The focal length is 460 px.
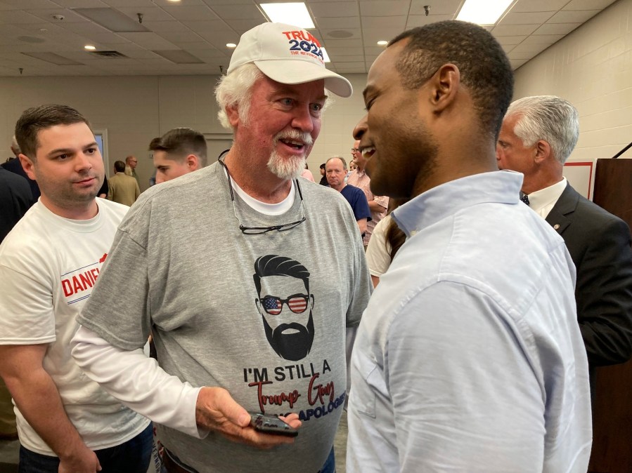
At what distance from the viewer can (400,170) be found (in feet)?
2.58

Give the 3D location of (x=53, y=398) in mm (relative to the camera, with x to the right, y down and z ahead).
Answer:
(-750, 464, 1301)

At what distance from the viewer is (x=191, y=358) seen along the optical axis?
43.9 inches

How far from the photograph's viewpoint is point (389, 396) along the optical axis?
67 centimetres

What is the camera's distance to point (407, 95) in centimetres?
75

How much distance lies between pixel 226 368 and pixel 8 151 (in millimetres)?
12213

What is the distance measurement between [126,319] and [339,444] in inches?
88.4

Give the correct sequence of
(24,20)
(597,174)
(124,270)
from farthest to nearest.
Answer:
1. (24,20)
2. (597,174)
3. (124,270)

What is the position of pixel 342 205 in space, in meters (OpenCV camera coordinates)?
(0.08, -0.09, 1.38)

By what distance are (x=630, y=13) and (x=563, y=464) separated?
19.4 ft

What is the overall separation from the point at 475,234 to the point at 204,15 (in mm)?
6652

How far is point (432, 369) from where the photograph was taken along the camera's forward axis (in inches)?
22.3

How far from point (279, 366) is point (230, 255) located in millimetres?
293

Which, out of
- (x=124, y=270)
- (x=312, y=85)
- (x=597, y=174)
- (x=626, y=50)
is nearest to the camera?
(x=124, y=270)

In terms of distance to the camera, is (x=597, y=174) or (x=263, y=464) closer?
(x=263, y=464)

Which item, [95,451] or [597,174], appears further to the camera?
[597,174]

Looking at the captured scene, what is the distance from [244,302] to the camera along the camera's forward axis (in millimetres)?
1091

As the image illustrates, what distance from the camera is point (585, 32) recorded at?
6133 millimetres

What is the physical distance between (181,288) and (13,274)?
1.83ft

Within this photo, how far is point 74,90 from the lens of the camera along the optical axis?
10633 mm

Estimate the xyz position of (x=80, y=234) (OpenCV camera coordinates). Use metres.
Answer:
(-0.76, -0.01, 1.48)

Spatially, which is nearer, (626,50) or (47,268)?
(47,268)

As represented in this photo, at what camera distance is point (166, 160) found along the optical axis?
118 inches
